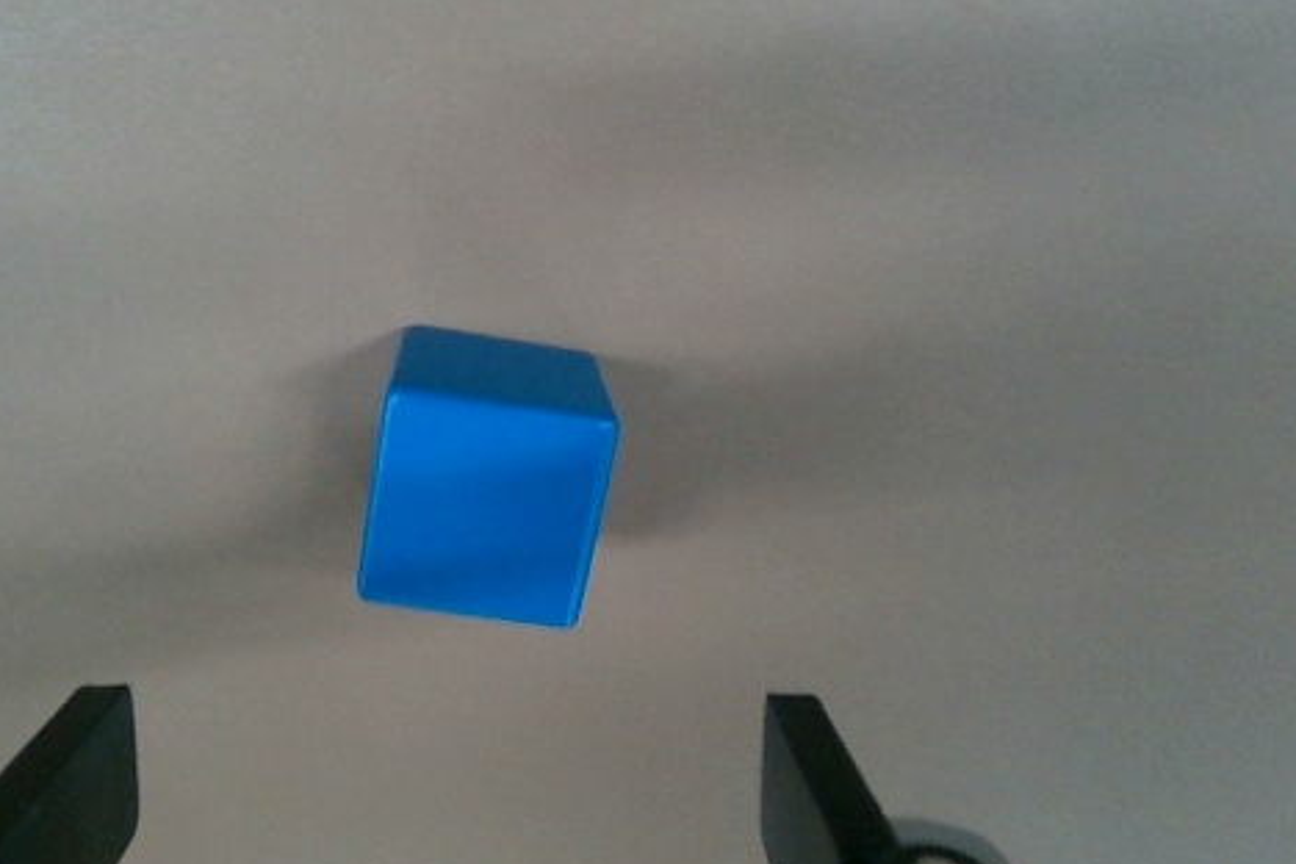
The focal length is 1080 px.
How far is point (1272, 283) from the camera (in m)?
0.276
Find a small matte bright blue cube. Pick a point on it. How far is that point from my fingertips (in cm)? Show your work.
Where the fingertips would meet: at (459, 721), depth ≈ 16.4 cm
Small matte bright blue cube: at (497, 452), depth ≈ 22.5 cm
Ahead = object depth − fingertip depth = 22.5 − 16.4 = 6.1 cm
Right of the fingertips ≈ 0.4 cm
Down from the fingertips ≈ -3.4 cm
Distance = √(ahead² + right² + down²) = √(6.1² + 0.4² + (-3.4)²) = 7.0 cm
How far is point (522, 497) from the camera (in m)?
0.228
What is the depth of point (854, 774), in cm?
12.5
